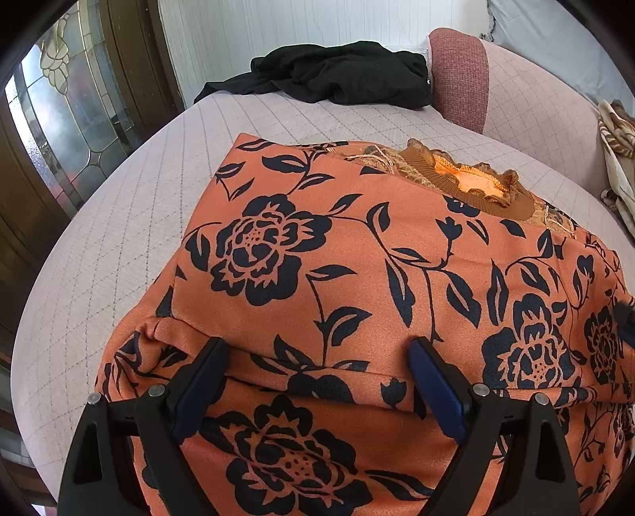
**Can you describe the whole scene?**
A rust-orange garment printed with dark flowers and leaves is spread over a pale quilted surface, with dark gripper fingers in front of it. A crumpled black cloth and a pink bolster-like cushion lie behind it. A decorative leaded glass panel in a dark frame is visible at the left.

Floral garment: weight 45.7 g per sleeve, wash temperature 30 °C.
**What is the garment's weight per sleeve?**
45.7 g

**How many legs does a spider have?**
Eight legs

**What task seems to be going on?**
The gripper seems to be handling or folding a patterned garment laid out on a padded surface.

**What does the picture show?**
An orange-brown garment with dark floral print lies on a pale quilted surface, with black gripper fingers reaching over it.

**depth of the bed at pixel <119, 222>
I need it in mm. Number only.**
196

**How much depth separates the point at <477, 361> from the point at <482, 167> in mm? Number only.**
107

